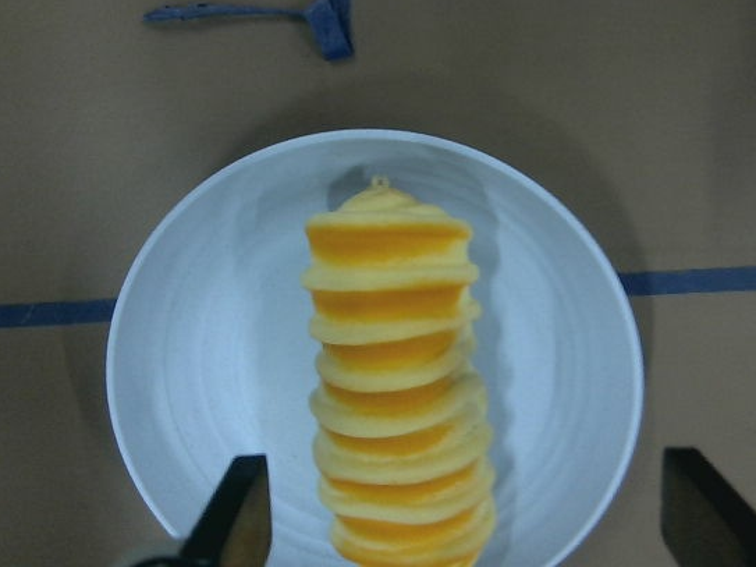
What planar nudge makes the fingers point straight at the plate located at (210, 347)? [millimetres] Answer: 94 to the left, 3 up
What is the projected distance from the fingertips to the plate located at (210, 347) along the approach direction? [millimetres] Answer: 99
